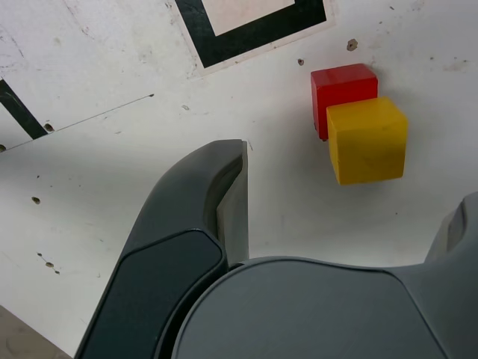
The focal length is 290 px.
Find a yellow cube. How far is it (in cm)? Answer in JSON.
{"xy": [367, 130], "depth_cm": 17.0}
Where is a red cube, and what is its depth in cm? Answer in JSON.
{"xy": [352, 82], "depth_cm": 19.3}
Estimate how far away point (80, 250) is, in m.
0.372
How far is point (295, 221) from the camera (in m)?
0.317
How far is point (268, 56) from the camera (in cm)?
22.5
